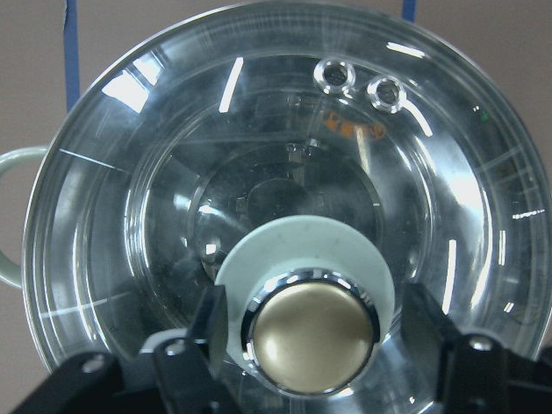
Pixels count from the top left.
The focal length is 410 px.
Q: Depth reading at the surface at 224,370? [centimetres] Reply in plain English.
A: I'd estimate 9.8 cm.
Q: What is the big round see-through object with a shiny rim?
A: a glass pot lid
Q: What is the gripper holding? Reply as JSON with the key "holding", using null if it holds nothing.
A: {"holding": null}
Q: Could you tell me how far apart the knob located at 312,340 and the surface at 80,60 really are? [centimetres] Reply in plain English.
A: 27.0 cm or so.
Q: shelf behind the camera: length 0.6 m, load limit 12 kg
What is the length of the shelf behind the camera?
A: The shelf behind the camera is 0.6 m long.
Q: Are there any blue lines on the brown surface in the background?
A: Yes, there are blue lines on the brown surface near the top of the photo.
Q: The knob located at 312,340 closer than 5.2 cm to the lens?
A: No.
